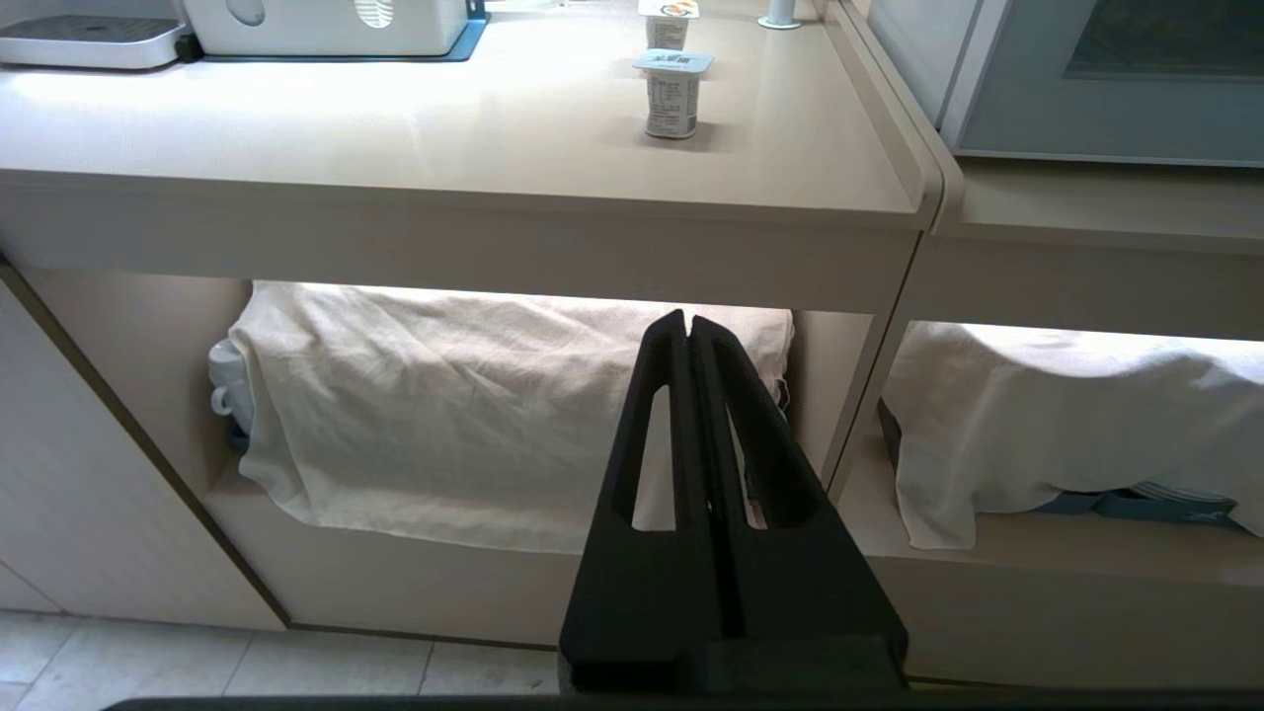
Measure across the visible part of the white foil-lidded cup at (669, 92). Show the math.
Real span ≈ 7.2 cm
Edge pixels: (664, 137), (674, 50)
Span in pixels = √((674 − 664)² + (137 − 50)²) = 88 px
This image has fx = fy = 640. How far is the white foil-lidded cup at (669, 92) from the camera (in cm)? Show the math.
Depth = focal length × real span ÷ span in pixels = 640 × 7.2 ÷ 88 = 52.4 cm
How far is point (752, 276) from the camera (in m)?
0.531
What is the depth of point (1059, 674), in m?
1.014
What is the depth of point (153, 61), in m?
0.681
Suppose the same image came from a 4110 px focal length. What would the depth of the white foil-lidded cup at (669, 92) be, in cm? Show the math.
Depth = focal length × real span ÷ span in pixels = 4110 × 7.2 ÷ 88 = 336.3 cm
